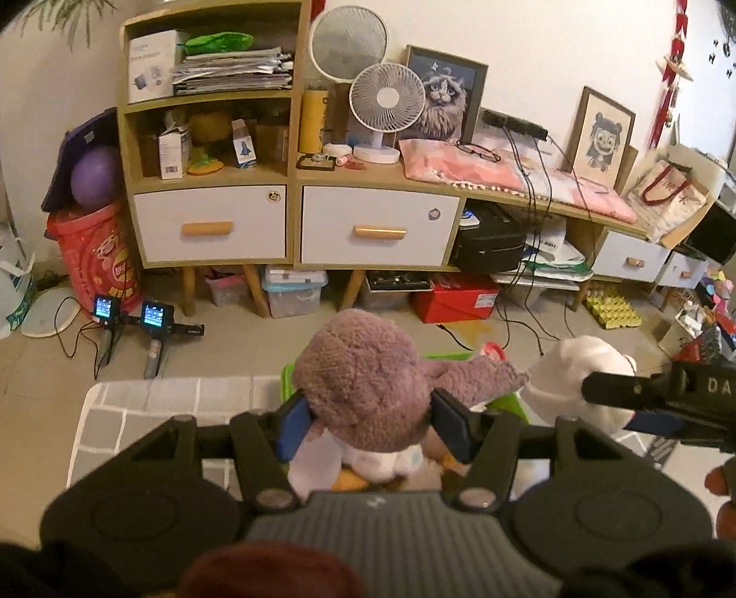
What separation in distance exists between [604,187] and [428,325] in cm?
81.0

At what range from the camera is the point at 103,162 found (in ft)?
1.87

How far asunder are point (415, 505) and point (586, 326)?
1334mm

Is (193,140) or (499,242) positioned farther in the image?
(499,242)

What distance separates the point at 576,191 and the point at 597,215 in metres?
0.10

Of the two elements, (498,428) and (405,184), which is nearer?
(498,428)

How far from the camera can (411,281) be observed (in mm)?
930

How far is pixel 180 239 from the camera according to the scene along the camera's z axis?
697mm

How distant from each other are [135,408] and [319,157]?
69.7cm

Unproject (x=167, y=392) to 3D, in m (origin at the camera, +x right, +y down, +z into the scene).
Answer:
(-0.259, 0.094, 0.363)

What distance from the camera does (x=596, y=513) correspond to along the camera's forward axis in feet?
0.15

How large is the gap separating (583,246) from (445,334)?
1.842 feet

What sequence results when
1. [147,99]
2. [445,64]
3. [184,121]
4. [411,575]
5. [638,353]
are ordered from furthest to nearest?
[638,353] > [445,64] > [184,121] > [147,99] > [411,575]

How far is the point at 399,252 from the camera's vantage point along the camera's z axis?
841mm

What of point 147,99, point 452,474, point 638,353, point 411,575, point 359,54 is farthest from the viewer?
point 638,353

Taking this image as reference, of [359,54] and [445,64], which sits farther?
[445,64]

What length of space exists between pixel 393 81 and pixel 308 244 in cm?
45.7

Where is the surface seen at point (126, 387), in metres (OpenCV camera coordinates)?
(-0.322, 0.091, 0.350)

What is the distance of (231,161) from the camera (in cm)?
69.4

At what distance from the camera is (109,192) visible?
62.6 centimetres

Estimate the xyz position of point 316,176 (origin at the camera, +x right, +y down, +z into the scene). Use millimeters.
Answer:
(-130, -304, 694)

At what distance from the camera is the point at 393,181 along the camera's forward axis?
0.73 metres

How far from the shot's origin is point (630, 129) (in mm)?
920
